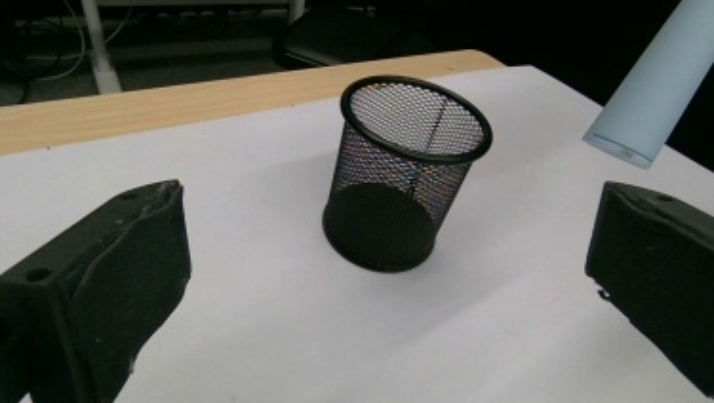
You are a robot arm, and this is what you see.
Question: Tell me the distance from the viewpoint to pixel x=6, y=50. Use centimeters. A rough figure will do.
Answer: 126 centimeters

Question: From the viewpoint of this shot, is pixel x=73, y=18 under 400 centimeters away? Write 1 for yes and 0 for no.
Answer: 1

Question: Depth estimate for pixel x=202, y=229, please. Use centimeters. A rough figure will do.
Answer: 27 centimeters

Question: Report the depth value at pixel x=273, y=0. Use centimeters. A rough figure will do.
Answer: 166 centimeters

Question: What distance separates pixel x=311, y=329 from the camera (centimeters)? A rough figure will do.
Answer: 24 centimeters

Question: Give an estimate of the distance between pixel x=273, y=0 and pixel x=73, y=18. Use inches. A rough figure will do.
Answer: 31 inches

